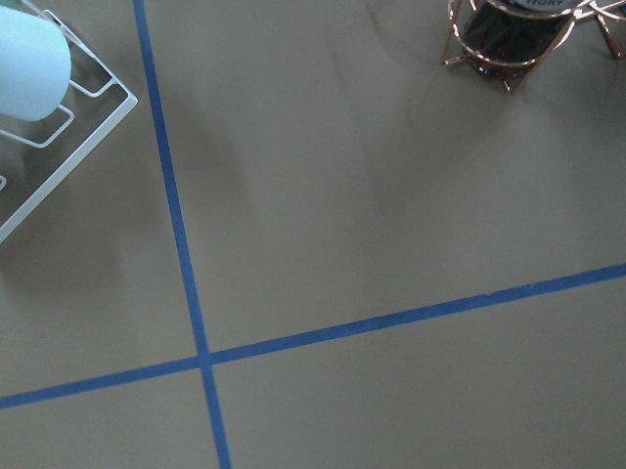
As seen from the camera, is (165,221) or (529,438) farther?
(165,221)

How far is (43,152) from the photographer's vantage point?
16.29 inches

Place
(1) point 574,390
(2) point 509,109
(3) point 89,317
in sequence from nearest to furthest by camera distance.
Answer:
(1) point 574,390 < (2) point 509,109 < (3) point 89,317

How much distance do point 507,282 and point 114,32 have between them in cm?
40.8

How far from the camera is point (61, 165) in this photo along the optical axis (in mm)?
410

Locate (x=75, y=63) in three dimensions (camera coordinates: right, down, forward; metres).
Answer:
(-0.219, -0.160, 0.419)

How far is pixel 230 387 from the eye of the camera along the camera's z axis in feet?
1.217

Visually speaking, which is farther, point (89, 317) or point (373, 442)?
point (89, 317)

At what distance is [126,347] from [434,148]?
1.005ft

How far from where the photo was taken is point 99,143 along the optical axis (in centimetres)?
41.0

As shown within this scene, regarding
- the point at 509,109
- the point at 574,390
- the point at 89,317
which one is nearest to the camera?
the point at 574,390

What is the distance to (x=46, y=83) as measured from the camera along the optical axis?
0.311 meters

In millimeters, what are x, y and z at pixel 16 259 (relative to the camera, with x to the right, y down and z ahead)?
(-267, 20, 408)

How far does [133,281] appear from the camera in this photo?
39.1 centimetres

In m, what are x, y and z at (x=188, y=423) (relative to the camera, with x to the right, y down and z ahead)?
(-0.102, 0.153, 0.372)

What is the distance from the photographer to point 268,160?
38.7cm

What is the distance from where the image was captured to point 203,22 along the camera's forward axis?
1.343ft

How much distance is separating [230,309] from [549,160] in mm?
282

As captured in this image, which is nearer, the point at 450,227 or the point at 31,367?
the point at 450,227

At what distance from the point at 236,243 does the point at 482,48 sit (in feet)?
0.797

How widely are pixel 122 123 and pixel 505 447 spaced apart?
414 millimetres

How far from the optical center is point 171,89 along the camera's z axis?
406 mm

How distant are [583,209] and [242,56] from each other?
30.8 cm
